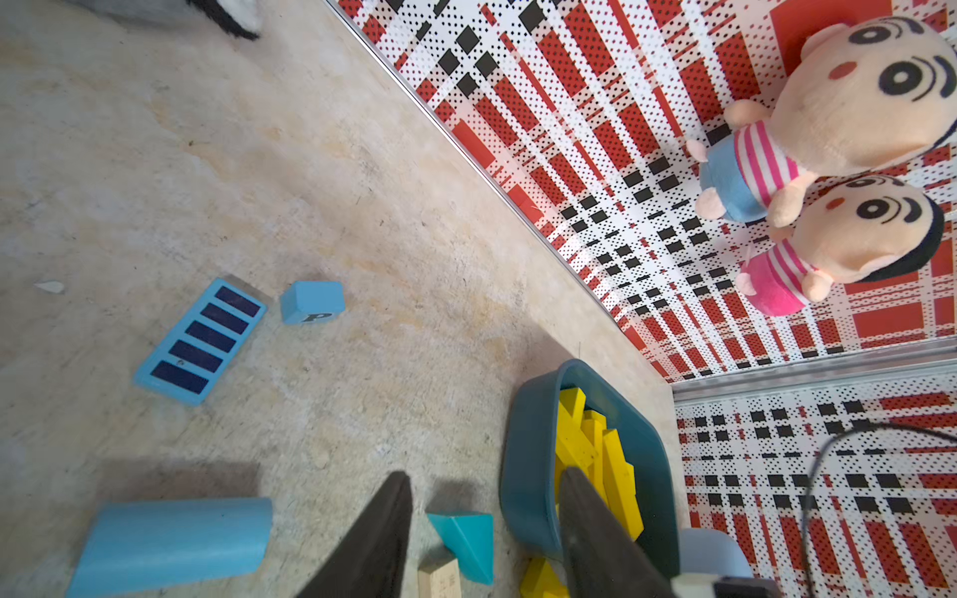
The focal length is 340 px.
Input: Side of the teal plastic bin at x=526, y=489 with respect to the end effector: left or right?
Output: right
Input: What's the fingertip-to-target distance if the target is the blue cube at x=314, y=302? (in cm) Leave out the unit.
Output: 15.7
Input: Looking through the wrist camera, do I go up or down to face the teal plastic bin at x=526, y=489 head-on?
Output: down
Input: So how far away from us is the teal plastic bin at x=526, y=489 in this picture? (in cm) Leave out the unit.
Output: 26.7
